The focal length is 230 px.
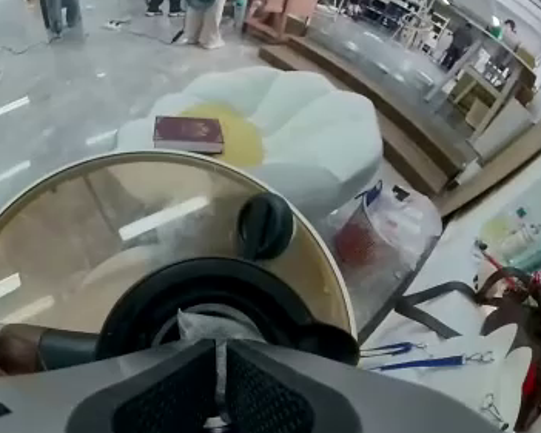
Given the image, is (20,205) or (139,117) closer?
(20,205)

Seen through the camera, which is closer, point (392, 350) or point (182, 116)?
point (392, 350)

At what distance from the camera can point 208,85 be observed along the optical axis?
93.3cm

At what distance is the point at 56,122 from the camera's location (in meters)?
0.906

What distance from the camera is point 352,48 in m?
2.113

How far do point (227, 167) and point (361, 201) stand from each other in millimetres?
579

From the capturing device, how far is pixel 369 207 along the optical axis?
32.66 inches

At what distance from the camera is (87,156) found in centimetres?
85.7

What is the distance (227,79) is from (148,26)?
1968 mm

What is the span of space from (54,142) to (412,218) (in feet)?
5.196

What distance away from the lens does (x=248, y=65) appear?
1753 millimetres

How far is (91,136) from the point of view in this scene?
36.35 inches

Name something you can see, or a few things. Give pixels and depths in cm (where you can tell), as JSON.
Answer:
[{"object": "dark teapot", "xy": [141, 301], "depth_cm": 9.6}, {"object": "tea bag", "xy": [207, 327]}]

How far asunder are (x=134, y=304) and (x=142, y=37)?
2.591 meters

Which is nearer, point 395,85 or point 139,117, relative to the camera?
point 139,117

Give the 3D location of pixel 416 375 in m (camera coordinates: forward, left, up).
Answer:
(0.367, -0.289, -0.289)

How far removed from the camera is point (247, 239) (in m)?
0.320

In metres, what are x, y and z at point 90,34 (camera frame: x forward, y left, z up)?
(1.569, 1.693, 1.896)
